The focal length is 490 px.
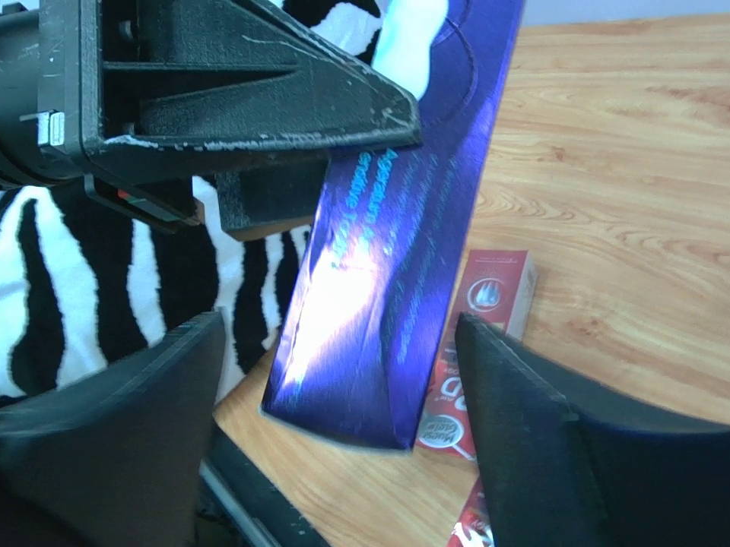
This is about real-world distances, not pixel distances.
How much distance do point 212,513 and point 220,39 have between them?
0.47m

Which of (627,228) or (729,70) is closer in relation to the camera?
(627,228)

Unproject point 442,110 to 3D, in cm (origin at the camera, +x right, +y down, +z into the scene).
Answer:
(2.0, -4.3, 13.0)

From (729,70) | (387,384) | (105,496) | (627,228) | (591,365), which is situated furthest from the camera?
(729,70)

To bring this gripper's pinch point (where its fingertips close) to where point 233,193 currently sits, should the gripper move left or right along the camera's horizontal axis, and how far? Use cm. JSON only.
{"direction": "left", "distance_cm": 4.2}

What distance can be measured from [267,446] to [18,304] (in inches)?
10.55

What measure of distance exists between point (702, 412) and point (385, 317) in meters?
0.34

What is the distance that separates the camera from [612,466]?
65 mm

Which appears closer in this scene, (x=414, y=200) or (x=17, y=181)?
(x=414, y=200)

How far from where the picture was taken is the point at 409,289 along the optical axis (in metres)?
0.12

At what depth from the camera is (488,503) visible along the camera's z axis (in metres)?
0.12

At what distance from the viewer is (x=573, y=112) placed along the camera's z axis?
1.933 ft

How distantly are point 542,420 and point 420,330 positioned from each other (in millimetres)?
38

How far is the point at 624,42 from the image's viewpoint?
0.62 meters

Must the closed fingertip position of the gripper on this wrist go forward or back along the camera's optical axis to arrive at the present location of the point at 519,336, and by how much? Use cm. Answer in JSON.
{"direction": "forward", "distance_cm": 28.9}

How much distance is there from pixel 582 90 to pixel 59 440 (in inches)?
26.34

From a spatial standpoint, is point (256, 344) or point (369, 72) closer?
point (369, 72)

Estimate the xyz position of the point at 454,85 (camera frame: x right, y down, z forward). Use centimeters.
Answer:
(2.4, -5.0, 13.2)

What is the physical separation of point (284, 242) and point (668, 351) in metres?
0.35

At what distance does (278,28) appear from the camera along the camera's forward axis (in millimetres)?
132

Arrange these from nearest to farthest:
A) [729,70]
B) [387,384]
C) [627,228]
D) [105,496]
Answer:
[105,496]
[387,384]
[627,228]
[729,70]

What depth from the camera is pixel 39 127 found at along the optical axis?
12.1cm

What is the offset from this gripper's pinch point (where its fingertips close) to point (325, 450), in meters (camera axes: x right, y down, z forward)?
(-0.030, 0.153, 0.319)

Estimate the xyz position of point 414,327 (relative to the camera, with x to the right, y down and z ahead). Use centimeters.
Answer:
(1.2, 1.3, 11.9)

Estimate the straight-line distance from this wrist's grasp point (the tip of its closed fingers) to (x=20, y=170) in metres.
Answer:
0.12

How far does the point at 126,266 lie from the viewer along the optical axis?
0.44m

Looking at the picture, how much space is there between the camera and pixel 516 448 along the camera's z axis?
99 millimetres
